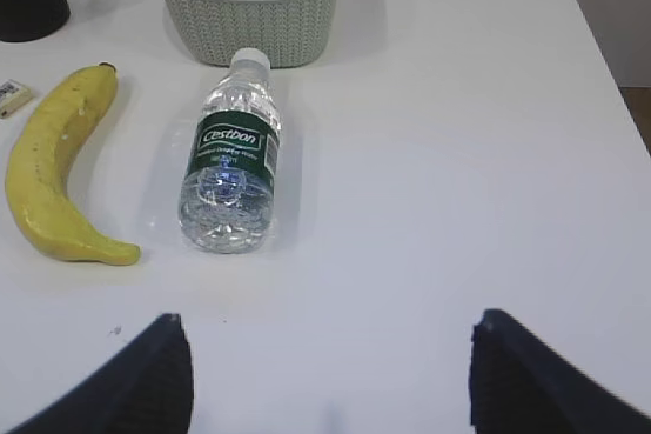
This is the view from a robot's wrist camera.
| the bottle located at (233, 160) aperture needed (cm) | 5.9 |
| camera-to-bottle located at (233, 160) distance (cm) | 37.1 |
